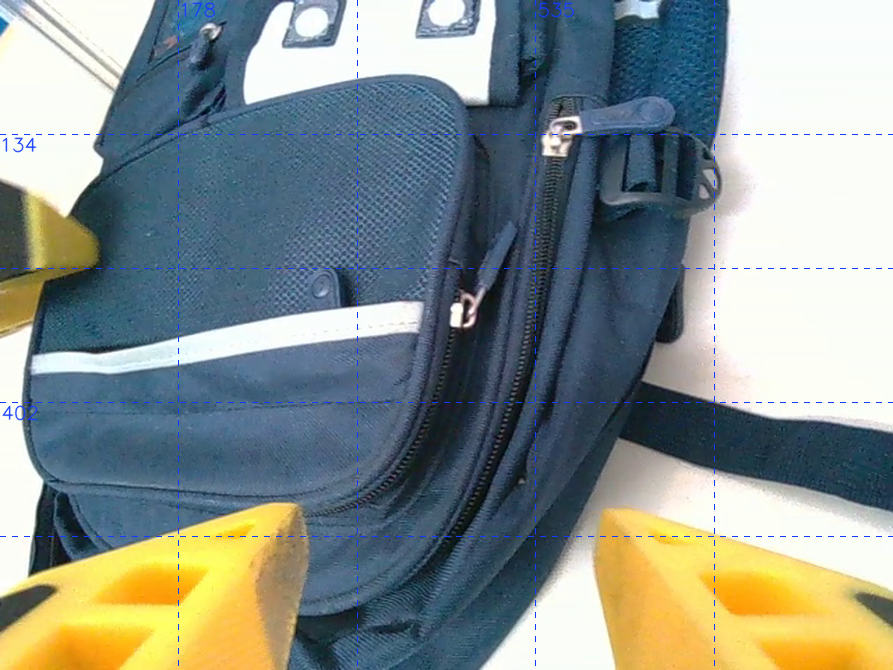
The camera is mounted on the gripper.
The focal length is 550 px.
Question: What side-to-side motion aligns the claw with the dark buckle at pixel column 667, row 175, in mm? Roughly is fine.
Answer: 70 mm right

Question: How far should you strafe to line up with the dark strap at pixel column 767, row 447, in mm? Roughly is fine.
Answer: 103 mm right

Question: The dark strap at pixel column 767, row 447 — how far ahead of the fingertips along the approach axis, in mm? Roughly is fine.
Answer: 74 mm

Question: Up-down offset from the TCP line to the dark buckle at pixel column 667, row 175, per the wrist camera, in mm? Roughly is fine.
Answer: 39 mm up

